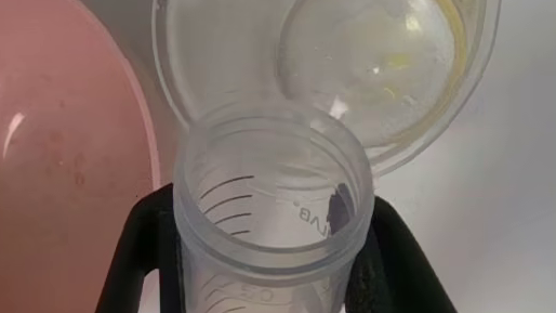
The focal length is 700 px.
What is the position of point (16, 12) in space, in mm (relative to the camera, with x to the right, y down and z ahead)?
(-94, -52, 249)

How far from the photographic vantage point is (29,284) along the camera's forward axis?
11.38 inches

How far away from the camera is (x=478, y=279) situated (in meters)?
0.266

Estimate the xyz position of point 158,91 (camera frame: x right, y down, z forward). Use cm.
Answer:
(-5.1, -2.7, 29.4)

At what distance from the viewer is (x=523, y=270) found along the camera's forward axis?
0.861ft

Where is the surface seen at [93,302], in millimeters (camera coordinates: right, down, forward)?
(-75, 59, 275)

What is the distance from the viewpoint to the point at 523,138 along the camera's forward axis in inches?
10.30

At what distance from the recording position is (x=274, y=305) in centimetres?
10.8

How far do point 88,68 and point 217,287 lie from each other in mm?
189

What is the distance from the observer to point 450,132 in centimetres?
26.9

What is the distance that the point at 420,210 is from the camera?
27.1 cm

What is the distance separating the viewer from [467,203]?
10.50 inches

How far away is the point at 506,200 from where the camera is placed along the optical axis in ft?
0.864
